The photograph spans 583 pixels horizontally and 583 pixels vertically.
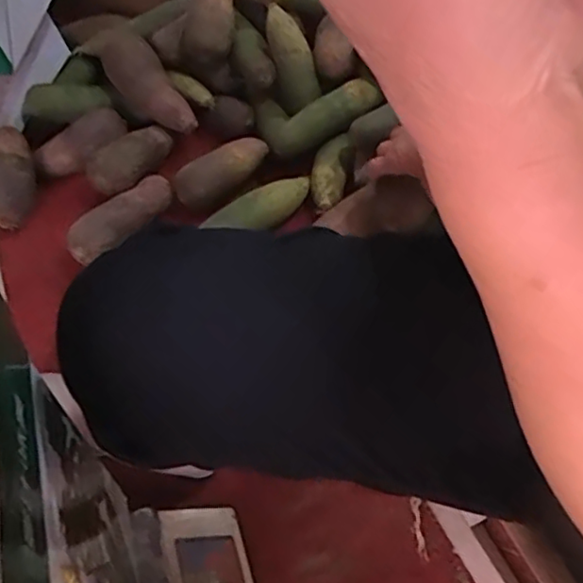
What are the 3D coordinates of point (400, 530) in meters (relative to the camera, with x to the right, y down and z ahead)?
(0.114, 0.250, 0.650)

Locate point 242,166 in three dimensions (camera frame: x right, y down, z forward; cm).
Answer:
(-7.1, -18.2, 90.2)

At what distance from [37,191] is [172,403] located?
64.9 cm

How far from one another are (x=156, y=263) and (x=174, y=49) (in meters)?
0.721

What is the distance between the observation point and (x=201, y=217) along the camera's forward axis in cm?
88.2

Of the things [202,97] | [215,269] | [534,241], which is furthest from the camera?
[202,97]

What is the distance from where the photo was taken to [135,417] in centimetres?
33.0

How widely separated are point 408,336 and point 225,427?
11.8cm

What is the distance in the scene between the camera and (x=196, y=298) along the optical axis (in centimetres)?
33.5

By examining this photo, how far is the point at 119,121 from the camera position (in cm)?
96.1

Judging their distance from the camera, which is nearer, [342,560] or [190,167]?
[342,560]

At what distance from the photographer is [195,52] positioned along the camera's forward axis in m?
0.950

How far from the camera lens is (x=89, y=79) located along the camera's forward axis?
1.021m

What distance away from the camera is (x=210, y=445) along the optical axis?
1.126 ft

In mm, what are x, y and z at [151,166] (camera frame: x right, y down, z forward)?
(-204, -182, 904)

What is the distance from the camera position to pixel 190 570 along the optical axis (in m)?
0.568

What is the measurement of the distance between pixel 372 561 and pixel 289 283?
40.8 cm

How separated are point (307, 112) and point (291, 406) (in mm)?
629

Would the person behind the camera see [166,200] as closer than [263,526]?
No

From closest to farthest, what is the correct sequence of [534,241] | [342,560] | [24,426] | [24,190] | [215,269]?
[534,241], [24,426], [215,269], [342,560], [24,190]

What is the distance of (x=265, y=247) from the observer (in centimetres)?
34.3

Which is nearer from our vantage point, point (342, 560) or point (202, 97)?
point (342, 560)

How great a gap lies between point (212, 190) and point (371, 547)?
1.695 ft
